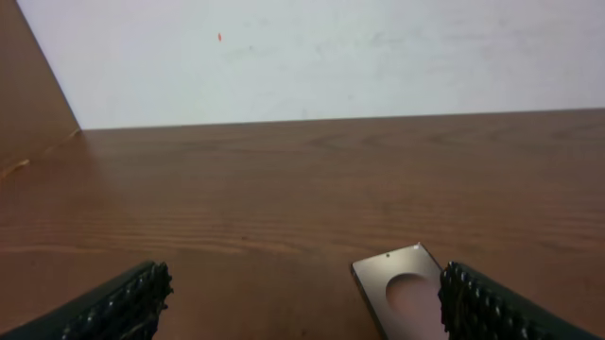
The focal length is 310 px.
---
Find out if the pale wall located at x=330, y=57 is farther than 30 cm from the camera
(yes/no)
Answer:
Yes.
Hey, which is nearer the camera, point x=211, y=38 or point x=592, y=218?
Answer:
Point x=592, y=218, by the look of it.
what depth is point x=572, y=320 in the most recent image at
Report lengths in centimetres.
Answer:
It's about 23.9 cm away.
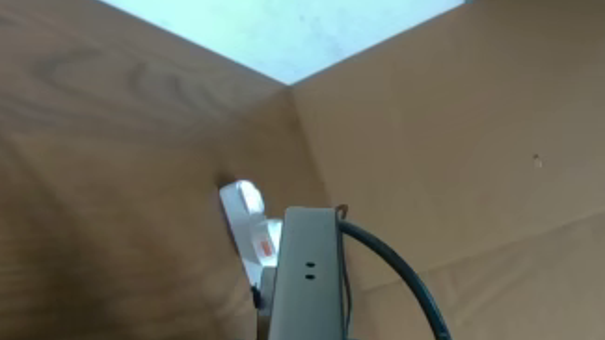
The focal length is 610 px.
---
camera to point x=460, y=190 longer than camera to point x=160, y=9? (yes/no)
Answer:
Yes.
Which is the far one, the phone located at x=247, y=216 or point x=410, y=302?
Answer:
My answer is point x=410, y=302.
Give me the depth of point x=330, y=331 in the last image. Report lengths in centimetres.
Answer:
The camera is 8.0 cm from point x=330, y=331 in the last image.
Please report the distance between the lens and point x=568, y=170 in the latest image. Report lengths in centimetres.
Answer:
Point x=568, y=170 in the latest image sits about 95.9 cm away.
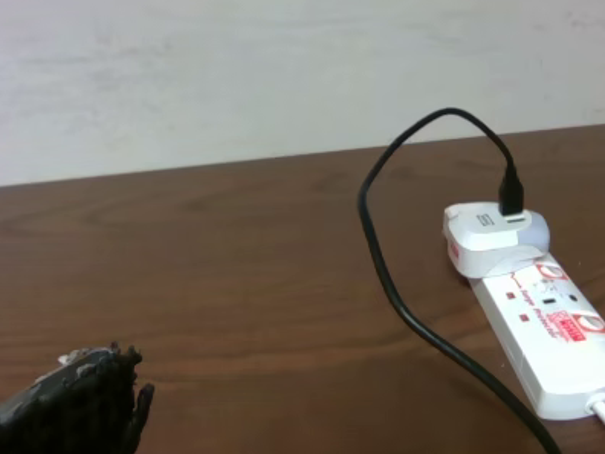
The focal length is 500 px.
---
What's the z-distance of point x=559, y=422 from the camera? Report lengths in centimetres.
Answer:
I'd estimate 26.7 cm.
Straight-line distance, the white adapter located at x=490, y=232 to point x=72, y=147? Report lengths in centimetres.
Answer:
Somewhere around 50.7 cm.
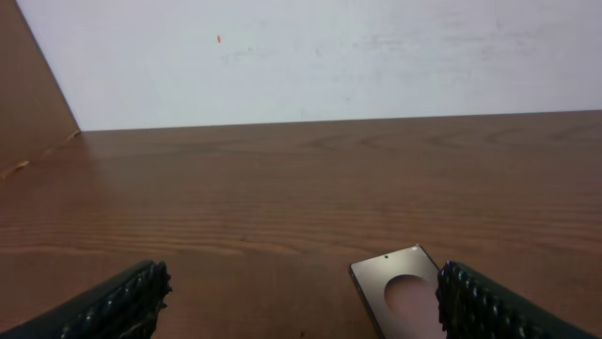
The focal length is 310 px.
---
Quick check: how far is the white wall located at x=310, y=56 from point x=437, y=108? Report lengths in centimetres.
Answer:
26.5 cm
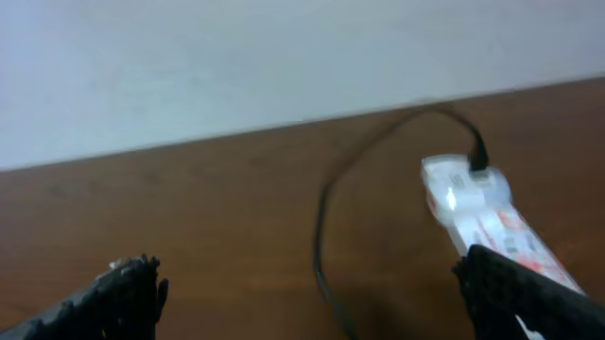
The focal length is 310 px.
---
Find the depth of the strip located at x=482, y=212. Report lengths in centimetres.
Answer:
29.3 cm from the camera.
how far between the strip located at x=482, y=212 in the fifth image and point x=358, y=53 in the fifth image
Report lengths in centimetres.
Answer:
It comes to 33.3 cm.
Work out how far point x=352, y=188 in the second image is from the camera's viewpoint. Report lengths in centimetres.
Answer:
109.1 cm.
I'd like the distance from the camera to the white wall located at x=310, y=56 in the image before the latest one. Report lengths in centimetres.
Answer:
It's about 55.7 cm away.
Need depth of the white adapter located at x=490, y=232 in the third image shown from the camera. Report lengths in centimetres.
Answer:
Maybe 33.7 cm.
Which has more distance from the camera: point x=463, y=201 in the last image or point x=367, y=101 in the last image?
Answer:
That's point x=367, y=101 in the last image.
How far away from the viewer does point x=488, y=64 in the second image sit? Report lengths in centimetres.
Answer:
Looks like 100.4 cm.
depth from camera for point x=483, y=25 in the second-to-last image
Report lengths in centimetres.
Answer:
Maybe 51.0 cm.
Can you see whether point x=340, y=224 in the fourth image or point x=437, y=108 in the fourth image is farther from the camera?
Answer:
Farther: point x=437, y=108 in the fourth image
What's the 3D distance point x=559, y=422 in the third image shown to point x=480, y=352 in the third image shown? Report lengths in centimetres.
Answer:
Roughly 6.6 cm.
